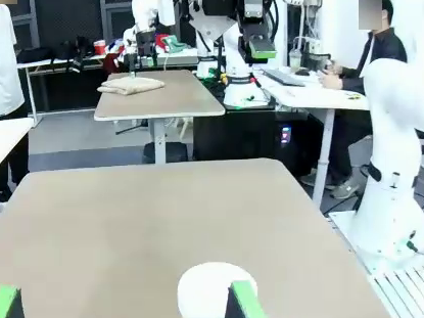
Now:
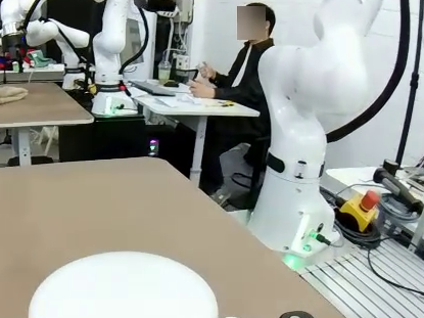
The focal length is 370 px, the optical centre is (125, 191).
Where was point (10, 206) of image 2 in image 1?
[142, 201]
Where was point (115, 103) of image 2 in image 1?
[246, 95]
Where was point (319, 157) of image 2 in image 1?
[413, 169]
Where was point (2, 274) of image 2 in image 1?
[131, 258]
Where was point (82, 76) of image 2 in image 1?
[214, 64]
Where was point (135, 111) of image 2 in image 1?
[265, 103]
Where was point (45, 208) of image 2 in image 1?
[171, 204]
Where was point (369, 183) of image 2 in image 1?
out of view
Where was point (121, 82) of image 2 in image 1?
[251, 74]
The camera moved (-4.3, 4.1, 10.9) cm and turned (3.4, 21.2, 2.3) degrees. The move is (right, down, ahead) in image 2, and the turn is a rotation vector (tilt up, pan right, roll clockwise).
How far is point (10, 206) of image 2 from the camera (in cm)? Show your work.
In image 1: (142, 201)
Lens distortion: small
With the camera's turn undone = (142, 201) rotated by (-3.4, -21.2, -2.3) degrees = (1, 227)
Parallax in y = 227 - 206 = 21 px
Pixels from centre = 227 - 191 = 36 px
Depth = (focal length * move down - pixels from centre * move ahead) / parallax = (370 * 4.1 - 36 * 10.9) / 21 = (1517 - 392.4) / 21 = 1124.6 / 21 = 53.6 cm
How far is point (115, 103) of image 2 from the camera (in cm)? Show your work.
In image 1: (246, 95)
Lens distortion: too large to triangulate
Depth by eye ≈ 168.3 cm
